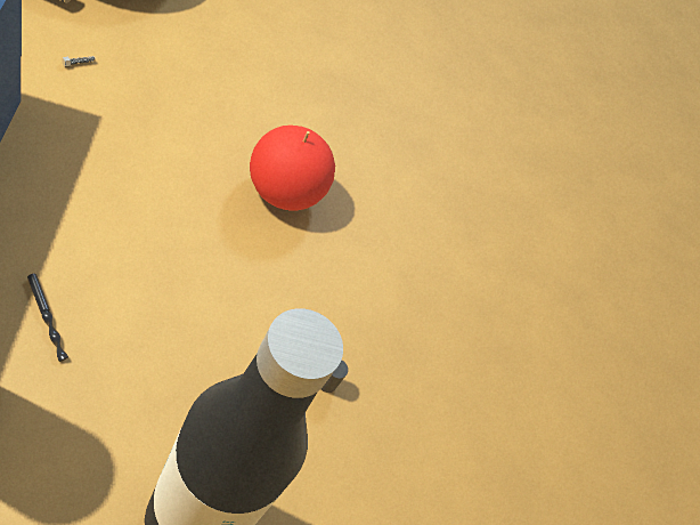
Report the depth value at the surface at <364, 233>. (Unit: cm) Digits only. 63.7
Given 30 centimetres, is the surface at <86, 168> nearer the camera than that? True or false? false
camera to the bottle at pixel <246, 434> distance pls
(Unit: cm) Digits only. 31.0
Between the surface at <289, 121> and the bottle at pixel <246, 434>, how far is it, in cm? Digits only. 42.5
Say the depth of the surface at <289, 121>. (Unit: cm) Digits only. 68.3
